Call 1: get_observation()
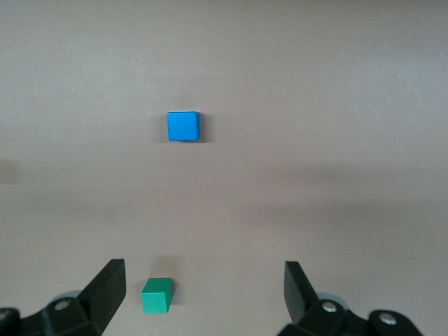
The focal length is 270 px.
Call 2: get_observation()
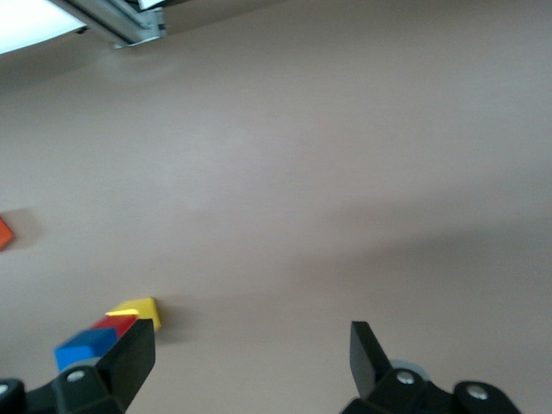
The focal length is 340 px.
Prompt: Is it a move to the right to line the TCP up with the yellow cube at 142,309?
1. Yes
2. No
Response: 2

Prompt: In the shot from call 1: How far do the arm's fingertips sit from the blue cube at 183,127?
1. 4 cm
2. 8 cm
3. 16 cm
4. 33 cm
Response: 4

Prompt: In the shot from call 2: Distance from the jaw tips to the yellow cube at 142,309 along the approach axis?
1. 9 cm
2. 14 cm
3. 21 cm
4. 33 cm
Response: 4

